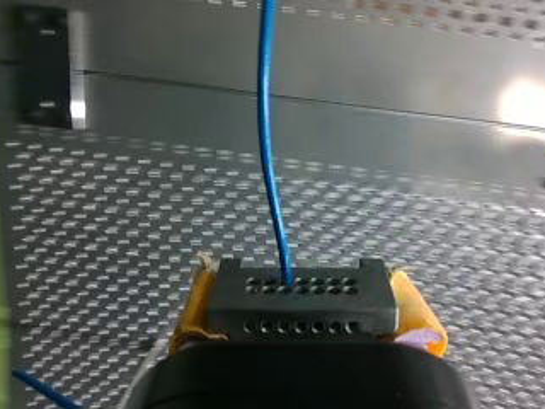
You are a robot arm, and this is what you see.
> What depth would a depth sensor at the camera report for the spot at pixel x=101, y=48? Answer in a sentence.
I'd say 44.4 cm.
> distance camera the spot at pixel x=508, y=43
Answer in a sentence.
It's 40.9 cm away.
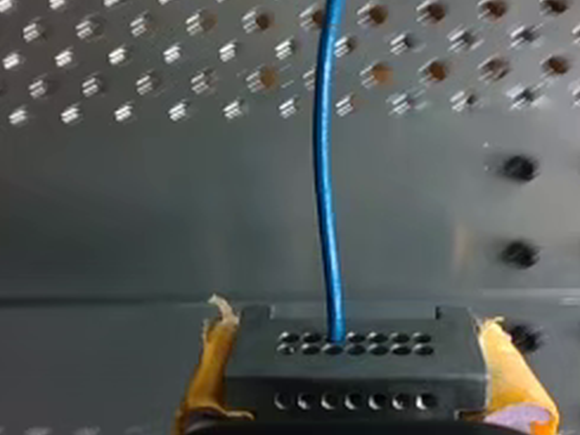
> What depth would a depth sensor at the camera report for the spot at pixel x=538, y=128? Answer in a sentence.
I'd say 23.8 cm.
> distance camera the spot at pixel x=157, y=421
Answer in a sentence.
It's 27.3 cm away.
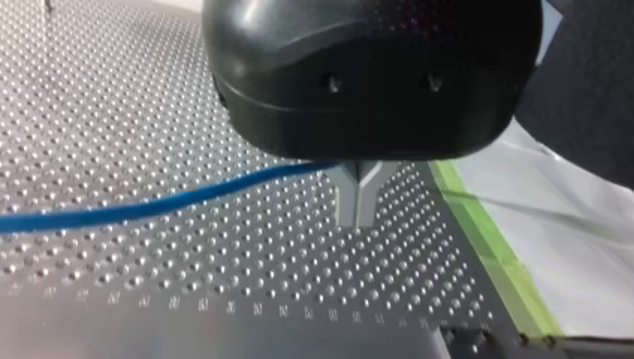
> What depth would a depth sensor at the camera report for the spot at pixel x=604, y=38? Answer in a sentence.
I'd say 77.6 cm.
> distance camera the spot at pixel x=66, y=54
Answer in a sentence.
It's 56.7 cm away.
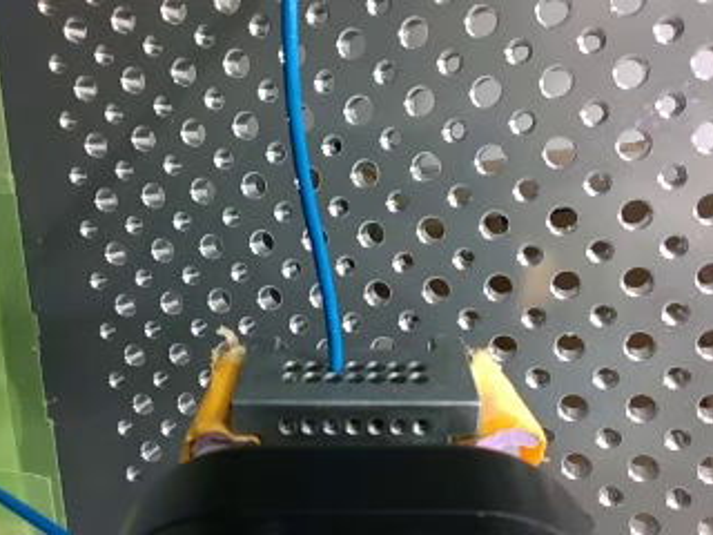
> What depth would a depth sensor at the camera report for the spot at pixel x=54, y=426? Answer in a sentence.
I'd say 27.7 cm.
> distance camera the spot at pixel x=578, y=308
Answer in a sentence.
It's 21.0 cm away.
